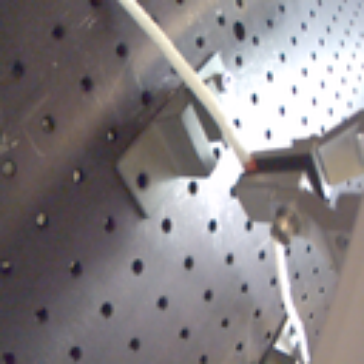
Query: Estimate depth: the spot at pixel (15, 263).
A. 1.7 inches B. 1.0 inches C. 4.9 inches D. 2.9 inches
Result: C.
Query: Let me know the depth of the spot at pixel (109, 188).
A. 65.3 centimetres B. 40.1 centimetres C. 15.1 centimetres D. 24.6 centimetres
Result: C.
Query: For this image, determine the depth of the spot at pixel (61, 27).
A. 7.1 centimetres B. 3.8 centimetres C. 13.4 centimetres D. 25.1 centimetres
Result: C.
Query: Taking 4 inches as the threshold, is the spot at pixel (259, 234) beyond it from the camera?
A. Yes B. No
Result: A.
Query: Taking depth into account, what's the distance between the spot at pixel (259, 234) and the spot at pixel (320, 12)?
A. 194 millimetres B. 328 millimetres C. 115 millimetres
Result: A.
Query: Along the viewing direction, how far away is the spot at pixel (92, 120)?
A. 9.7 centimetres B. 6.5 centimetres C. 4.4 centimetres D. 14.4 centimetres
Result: D.
